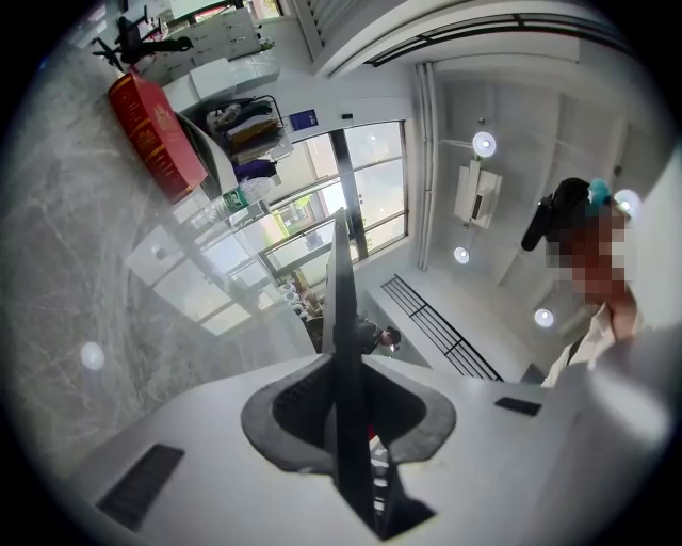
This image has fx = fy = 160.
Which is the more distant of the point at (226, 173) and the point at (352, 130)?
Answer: point at (352, 130)
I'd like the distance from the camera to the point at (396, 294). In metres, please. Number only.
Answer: 5.47
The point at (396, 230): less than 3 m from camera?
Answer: no
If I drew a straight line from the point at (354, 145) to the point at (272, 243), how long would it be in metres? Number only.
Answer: 2.88
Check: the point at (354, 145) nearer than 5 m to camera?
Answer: yes
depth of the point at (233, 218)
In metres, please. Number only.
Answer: 1.51
